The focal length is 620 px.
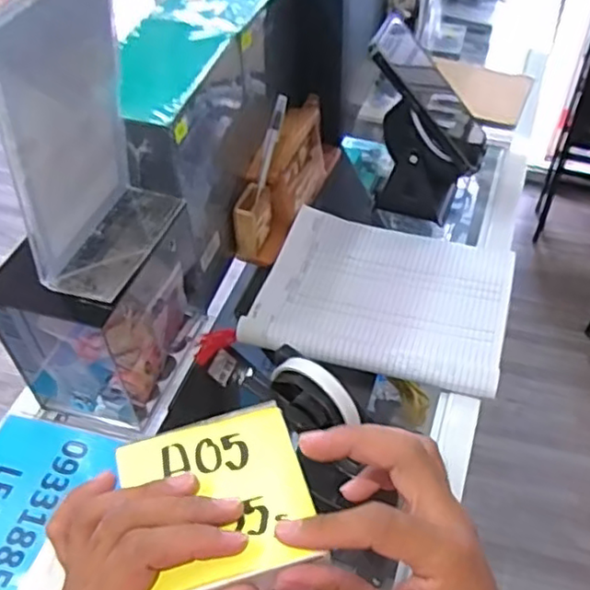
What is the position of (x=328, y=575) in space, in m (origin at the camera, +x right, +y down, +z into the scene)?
(0.016, 0.137, 0.282)

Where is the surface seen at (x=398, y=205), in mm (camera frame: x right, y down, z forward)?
(120, -93, 747)

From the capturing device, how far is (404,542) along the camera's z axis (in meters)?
0.27

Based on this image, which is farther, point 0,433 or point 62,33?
point 0,433

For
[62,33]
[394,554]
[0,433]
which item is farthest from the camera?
[0,433]

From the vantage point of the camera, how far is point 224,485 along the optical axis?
12.60 inches

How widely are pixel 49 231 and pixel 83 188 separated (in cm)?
4.7

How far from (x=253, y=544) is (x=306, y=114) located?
577 millimetres

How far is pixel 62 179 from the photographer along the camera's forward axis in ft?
1.51

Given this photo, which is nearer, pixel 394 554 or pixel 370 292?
pixel 394 554

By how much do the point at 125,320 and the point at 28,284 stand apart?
7.3 centimetres

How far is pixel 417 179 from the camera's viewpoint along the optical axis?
2.365ft

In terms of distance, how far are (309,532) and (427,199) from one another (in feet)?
1.70

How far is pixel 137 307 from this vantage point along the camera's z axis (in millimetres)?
535

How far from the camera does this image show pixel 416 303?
0.64 metres

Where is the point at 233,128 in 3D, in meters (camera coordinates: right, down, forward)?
(-0.057, -0.154, 0.680)

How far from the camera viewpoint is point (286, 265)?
0.69m

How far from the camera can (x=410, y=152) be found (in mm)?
703

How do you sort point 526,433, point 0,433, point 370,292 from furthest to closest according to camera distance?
point 526,433 → point 370,292 → point 0,433

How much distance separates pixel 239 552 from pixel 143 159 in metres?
0.35

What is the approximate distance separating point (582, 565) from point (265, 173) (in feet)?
4.24

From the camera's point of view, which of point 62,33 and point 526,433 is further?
point 526,433

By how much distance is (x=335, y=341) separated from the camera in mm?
598
